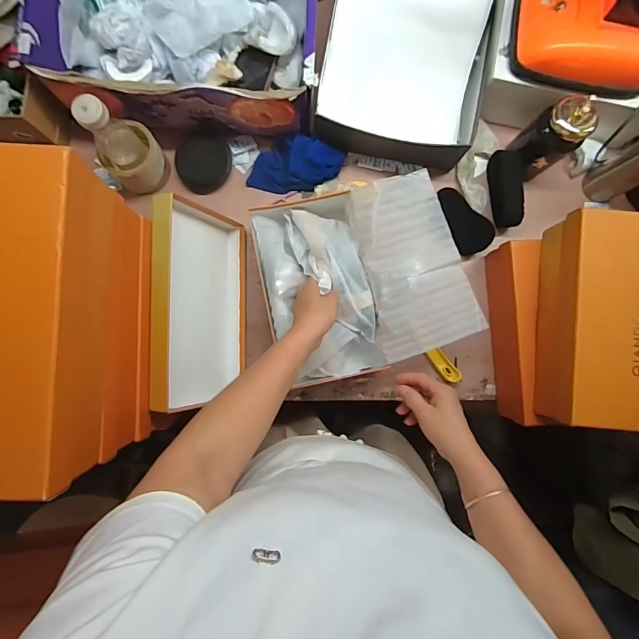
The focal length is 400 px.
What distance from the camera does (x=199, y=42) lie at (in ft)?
2.074

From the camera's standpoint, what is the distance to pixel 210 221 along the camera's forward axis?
0.661m

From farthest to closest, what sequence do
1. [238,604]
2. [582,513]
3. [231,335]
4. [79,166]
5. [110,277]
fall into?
[582,513] > [231,335] > [110,277] > [79,166] > [238,604]

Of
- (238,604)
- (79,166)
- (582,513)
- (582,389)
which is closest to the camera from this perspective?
(238,604)

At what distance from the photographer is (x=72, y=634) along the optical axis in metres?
0.202

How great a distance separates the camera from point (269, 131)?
69.2 centimetres

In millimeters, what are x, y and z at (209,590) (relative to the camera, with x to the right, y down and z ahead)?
(-65, 161, 236)

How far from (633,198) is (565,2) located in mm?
349

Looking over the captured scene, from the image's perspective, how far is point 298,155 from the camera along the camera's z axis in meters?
0.652

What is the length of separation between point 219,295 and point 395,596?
20.41 inches

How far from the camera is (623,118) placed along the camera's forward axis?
0.641 metres

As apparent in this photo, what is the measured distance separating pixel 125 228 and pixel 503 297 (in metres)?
0.566

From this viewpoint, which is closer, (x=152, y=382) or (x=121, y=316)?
(x=121, y=316)

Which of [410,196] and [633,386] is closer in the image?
[633,386]

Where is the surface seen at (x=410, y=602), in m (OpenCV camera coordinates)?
(0.056, 0.175, 0.246)

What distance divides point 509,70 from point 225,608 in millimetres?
758

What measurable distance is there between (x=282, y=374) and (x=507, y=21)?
64.4cm

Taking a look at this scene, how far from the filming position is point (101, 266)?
396mm

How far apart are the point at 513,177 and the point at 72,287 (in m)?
0.659

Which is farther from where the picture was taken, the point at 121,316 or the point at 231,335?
the point at 231,335

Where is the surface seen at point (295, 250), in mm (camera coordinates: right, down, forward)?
(-38, -109, 628)

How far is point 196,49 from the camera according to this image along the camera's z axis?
2.086ft

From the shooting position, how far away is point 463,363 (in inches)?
27.50
